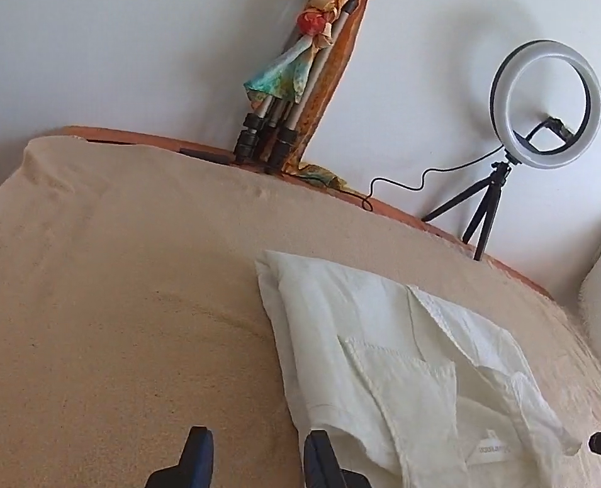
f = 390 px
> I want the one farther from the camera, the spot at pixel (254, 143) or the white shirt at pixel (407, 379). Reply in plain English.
The spot at pixel (254, 143).
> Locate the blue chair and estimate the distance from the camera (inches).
There isn't a blue chair in this view.
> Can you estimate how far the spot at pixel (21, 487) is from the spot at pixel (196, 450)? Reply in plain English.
Estimated: 4.4in.
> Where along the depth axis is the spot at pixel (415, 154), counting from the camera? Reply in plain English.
26.2in from the camera.
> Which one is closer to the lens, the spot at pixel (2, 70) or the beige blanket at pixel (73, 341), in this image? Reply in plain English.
Pretty sure it's the beige blanket at pixel (73, 341).
